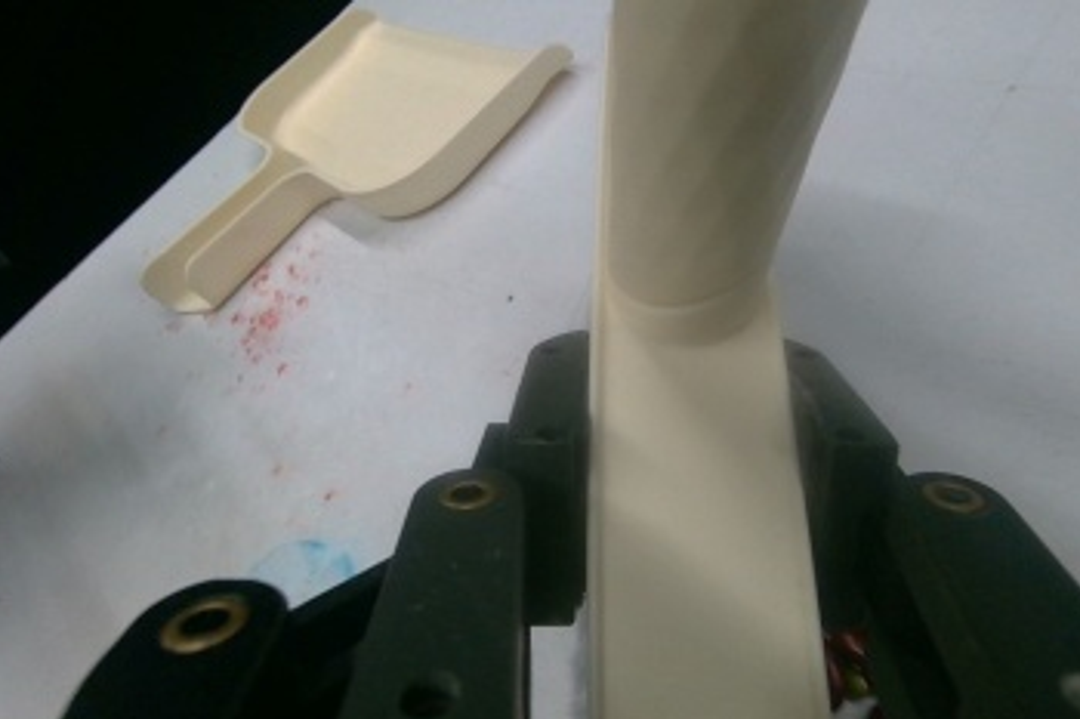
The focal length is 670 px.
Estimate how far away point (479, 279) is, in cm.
23.4
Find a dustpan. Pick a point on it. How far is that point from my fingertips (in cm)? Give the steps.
Where the fingertips would meet: at (669, 409), depth ~ 11.2 cm
Dustpan: at (393, 103), depth ~ 32.4 cm
Forward = object depth - fingertip depth = 32.4 - 11.2 = 21.2 cm
Right of the fingertips ~ -11.7 cm
Down from the fingertips ~ -13.6 cm
Distance = sqrt(forward**2 + right**2 + down**2) = sqrt(21.2**2 + (-11.7)**2 + (-13.6)**2) = 27.8 cm
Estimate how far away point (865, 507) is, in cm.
7.9
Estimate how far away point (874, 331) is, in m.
0.17
